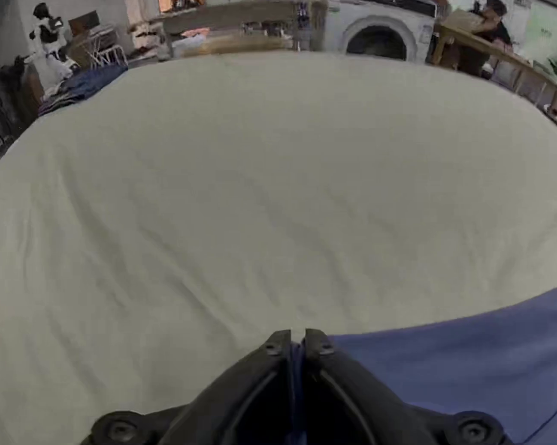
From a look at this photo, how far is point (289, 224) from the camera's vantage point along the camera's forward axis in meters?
0.207

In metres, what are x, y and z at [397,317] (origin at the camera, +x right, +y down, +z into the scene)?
(0.084, 0.069, 0.153)

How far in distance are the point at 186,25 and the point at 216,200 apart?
1310 millimetres

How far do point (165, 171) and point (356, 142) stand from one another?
9.09 inches

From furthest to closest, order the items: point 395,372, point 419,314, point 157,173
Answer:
point 157,173 > point 419,314 > point 395,372

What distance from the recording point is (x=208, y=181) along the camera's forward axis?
9.53 inches

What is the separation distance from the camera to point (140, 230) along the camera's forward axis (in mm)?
205

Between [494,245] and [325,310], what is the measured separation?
0.194 meters

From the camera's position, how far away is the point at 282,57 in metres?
0.584

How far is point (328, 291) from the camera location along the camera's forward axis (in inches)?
6.65

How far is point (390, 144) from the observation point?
0.932ft

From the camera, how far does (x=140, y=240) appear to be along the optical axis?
0.198 metres

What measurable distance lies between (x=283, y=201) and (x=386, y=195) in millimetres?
103

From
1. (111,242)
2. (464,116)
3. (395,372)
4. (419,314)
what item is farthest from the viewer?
(464,116)

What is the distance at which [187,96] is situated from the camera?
397 mm

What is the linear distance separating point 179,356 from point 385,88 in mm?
552

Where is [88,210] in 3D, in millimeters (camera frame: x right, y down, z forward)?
(-215, -14, 223)

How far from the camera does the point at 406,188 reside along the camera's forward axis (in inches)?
9.18

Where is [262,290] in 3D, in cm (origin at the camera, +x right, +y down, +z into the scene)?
(-1.2, 4.9, 17.1)

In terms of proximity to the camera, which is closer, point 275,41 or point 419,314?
point 419,314

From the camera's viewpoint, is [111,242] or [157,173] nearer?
[111,242]

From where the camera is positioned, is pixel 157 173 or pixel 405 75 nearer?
pixel 157 173

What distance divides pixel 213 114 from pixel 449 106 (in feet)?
1.558
